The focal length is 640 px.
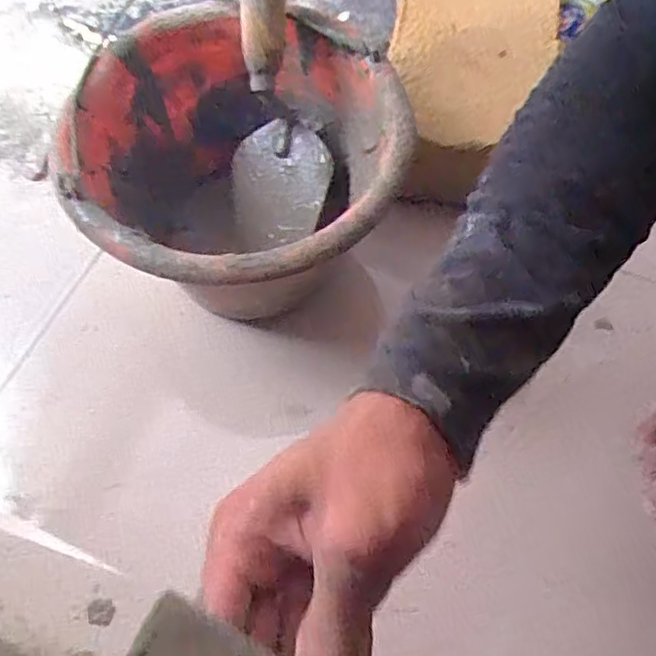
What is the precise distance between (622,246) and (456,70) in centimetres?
28.3

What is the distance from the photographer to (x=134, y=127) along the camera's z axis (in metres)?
0.497

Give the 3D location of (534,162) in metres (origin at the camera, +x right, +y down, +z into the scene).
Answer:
(0.101, -0.081, 0.317)

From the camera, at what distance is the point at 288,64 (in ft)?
1.582

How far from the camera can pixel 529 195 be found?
0.309 m

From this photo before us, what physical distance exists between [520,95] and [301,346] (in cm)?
28.6

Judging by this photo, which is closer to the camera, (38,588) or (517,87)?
(38,588)

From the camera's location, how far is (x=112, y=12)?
69.7 cm

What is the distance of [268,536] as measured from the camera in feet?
0.803

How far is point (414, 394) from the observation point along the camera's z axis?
26.4cm

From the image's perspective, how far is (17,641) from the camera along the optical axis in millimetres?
434

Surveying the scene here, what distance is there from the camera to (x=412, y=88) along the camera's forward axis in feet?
1.787

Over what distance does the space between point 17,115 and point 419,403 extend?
22.31 inches

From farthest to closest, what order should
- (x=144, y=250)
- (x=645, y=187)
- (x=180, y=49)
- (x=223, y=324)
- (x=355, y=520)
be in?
(x=223, y=324)
(x=180, y=49)
(x=144, y=250)
(x=645, y=187)
(x=355, y=520)

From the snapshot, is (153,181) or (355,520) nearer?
(355,520)

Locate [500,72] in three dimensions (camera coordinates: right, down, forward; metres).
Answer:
(0.152, -0.225, 0.565)

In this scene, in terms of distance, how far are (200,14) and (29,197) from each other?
0.837ft

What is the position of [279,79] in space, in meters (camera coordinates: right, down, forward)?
(-0.037, -0.191, 0.488)

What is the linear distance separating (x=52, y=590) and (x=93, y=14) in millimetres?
590

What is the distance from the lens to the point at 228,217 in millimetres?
599

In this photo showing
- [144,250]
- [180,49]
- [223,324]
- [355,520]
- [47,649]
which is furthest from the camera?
[223,324]

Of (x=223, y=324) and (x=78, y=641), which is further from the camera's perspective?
(x=223, y=324)

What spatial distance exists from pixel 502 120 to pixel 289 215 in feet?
0.657
